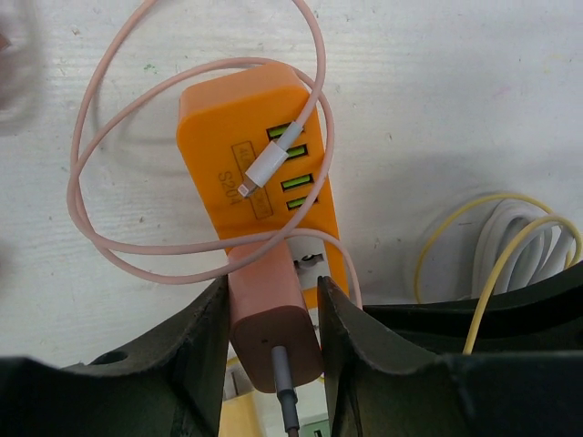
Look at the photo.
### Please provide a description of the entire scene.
An orange strip with green slots lies on a pale, speckled surface, and a pale pink cable with a white connector loops over it. Black gripper fingers reach in from the bottom on either side of a salmon-pink block with a grey cord. A coiled white cable and a yellow cord are visible on the right.

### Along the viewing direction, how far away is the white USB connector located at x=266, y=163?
0.124 m

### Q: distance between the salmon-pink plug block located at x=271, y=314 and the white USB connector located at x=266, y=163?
0.051 m

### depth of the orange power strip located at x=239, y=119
0.120 m

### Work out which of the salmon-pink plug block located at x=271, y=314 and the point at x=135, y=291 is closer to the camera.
the salmon-pink plug block located at x=271, y=314

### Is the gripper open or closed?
The gripper is partly closed around the salmon-pink block.

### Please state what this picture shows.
The picture shows black gripper fingers at a salmon-pink plug block beside an orange power strip, with a pale pink cable looped around them on a light surface.

